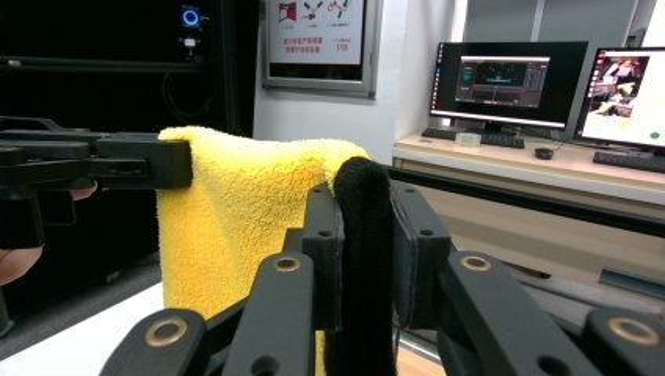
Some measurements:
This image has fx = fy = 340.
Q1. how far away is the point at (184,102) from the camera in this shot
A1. Roughly 153.9 cm.

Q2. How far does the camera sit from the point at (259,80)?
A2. Approximately 176.1 cm.

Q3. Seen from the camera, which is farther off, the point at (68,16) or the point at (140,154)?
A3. The point at (68,16) is the farther one.

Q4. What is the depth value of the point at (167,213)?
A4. 17.7 cm, roughly.

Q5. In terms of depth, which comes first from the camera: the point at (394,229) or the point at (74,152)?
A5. The point at (394,229) is closer to the camera.

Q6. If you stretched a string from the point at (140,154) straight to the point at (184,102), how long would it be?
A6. It comes to 154.2 cm.

